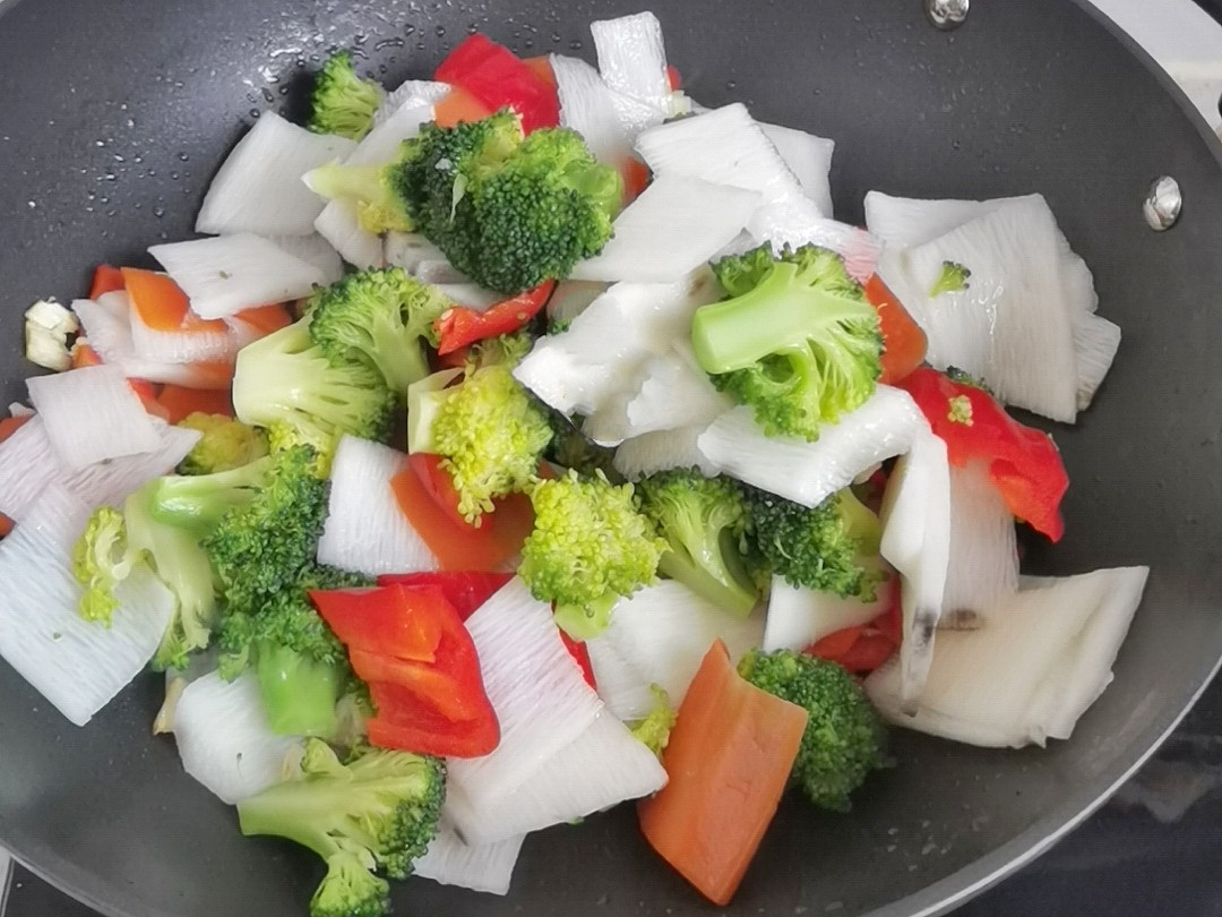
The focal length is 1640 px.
The width across the green broccoli at (489, 199) works out to 3 cm.
The camera is separated from the curved white vegetable slice at (917, 553) by 31 cm.
Measured along its longest side, the curved white vegetable slice at (917, 553) is about 5 cm.
To grasp the carrot slice at (722, 776), the gripper must open about 2 cm.
Taking its longest dimension, the carrot slice at (722, 776) measures about 4 cm.
The green broccoli at (489, 199) lies at a distance from the red bell pepper slice at (411, 683) of about 9 cm.
